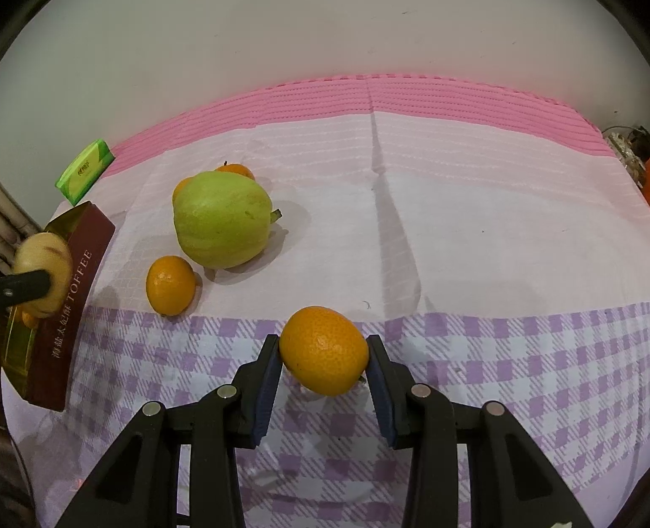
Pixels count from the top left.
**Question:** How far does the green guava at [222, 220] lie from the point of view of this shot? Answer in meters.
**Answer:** 0.132m.

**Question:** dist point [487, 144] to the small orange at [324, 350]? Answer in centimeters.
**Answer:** 26.8cm.

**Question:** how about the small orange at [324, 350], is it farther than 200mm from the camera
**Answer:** No.

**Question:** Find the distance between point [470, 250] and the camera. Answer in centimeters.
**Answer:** 15.4cm.

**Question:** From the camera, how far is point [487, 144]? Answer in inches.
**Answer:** 8.5in.

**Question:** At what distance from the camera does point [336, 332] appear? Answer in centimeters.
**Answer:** 9.7cm.

